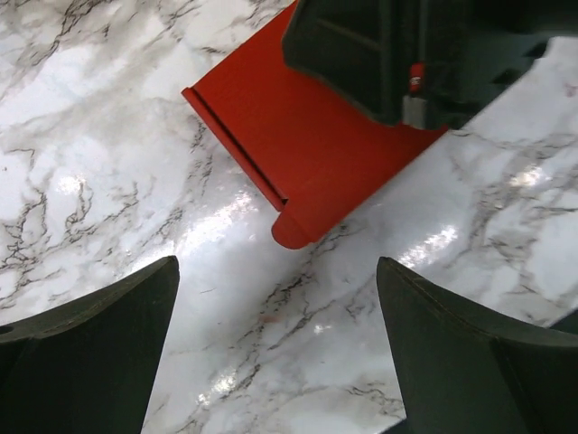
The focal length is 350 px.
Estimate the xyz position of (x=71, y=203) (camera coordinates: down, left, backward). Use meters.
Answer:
(-0.010, 0.130, -0.207)

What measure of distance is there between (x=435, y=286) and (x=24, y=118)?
0.240 meters

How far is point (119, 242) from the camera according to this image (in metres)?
0.206

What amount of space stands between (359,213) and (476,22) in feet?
0.448

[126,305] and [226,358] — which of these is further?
[226,358]

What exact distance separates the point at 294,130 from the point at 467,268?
12.7 cm

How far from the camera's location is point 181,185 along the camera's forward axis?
0.677ft

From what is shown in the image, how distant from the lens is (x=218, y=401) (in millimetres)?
205

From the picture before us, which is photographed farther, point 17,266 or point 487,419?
point 17,266

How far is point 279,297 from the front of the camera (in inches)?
8.07

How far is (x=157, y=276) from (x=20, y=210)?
14.1 cm

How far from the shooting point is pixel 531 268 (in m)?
0.204

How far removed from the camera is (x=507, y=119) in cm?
20.5

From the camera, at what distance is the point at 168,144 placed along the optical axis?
207mm

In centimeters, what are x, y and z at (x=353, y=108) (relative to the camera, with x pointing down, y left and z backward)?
(-5.5, -3.0, -17.3)

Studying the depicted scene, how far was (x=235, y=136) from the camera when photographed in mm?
179

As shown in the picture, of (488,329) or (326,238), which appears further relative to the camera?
(326,238)

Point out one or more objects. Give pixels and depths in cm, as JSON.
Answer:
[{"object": "paper box", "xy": [298, 154], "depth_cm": 17.5}]
